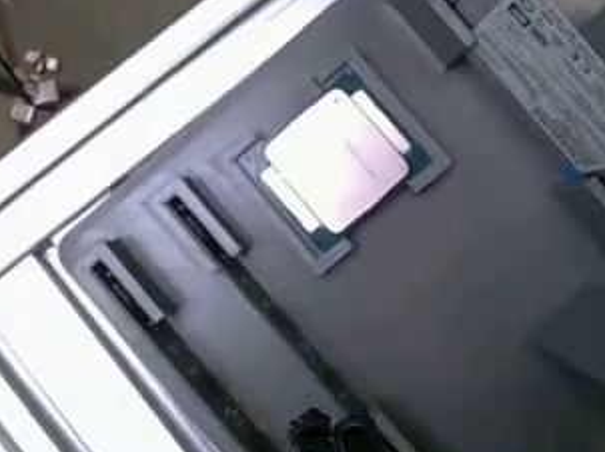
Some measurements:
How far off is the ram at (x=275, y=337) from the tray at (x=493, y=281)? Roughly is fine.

85 mm

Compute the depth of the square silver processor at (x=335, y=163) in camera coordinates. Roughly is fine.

287 mm

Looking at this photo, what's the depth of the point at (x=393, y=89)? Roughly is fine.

299 mm

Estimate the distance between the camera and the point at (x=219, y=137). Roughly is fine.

300 mm

